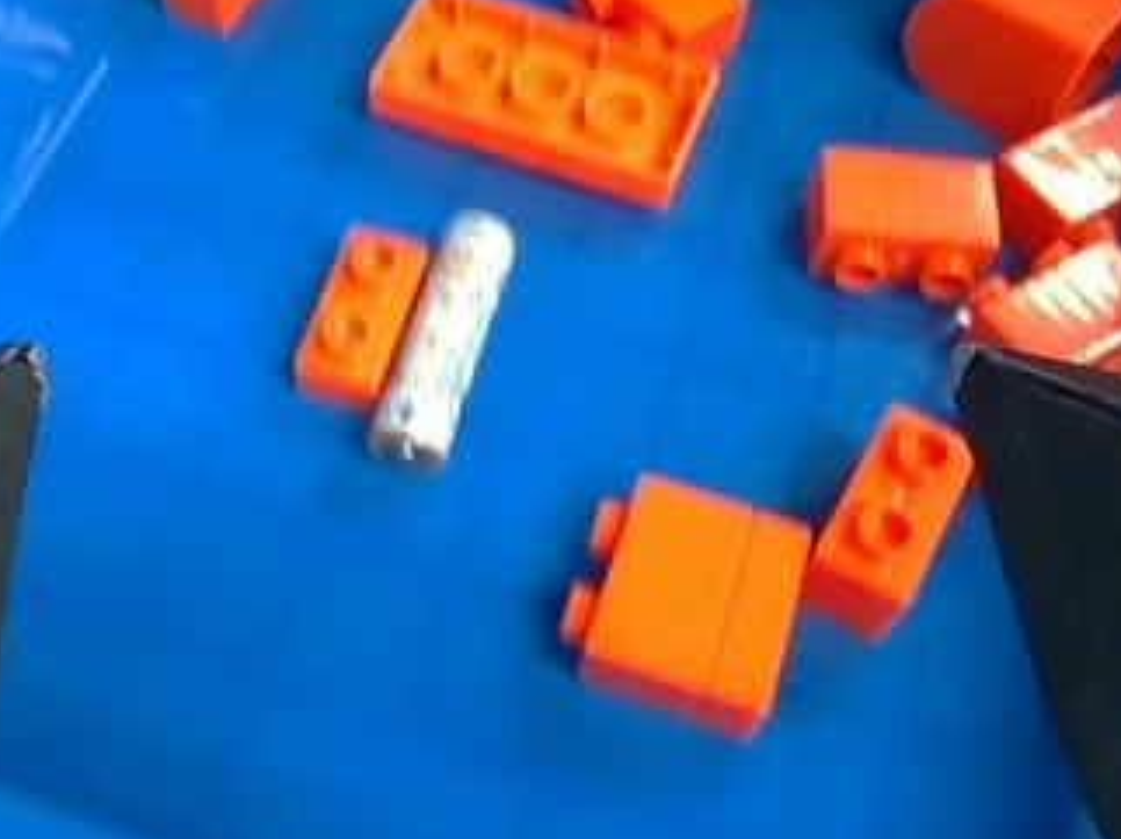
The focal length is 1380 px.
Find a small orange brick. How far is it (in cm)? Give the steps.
Location: (367, 315)
Edges: (327, 403), (390, 233)
Span in the image = √((390 − 327)² + (403 − 233)²) = 181 px
Physical span ≈ 3.0 cm
Depth = focal length × physical span / span in the image = 1380 × 3.0 / 181 = 22.9 cm
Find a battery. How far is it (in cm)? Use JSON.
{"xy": [440, 335], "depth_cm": 22.3}
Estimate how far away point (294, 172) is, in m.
0.252
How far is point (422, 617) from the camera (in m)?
0.208
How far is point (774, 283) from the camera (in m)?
0.238
